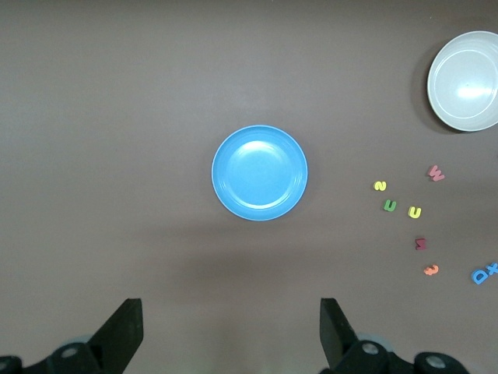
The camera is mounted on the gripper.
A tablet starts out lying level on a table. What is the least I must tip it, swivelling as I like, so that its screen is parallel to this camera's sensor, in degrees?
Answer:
7
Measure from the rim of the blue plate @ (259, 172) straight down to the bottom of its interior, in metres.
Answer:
0.02
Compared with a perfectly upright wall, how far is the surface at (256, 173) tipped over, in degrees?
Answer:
89
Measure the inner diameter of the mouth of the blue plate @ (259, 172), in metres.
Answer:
0.19
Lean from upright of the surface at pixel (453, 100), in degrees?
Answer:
90
